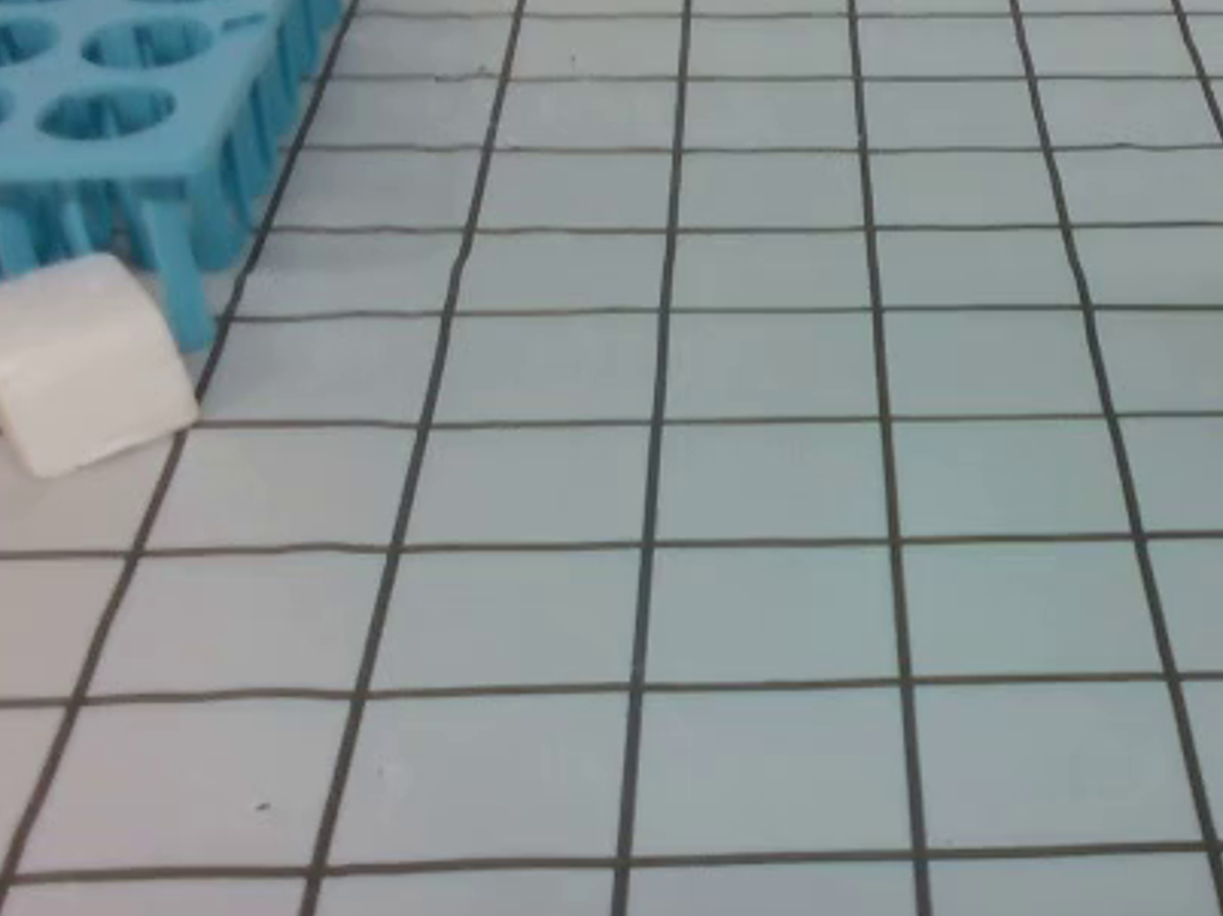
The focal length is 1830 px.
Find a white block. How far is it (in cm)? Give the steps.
Location: (74, 360)
Opposite edges: (37, 268), (111, 454)
Size in the image = √((111 − 37)² + (454 − 268)²) = 200 px
True size ≈ 4.0 cm
Distance = focal length × true size / size in the image = 1830 × 4.0 / 200 = 36.6 cm
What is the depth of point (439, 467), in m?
0.379
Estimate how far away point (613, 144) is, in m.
0.481
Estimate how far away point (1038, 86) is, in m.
0.514
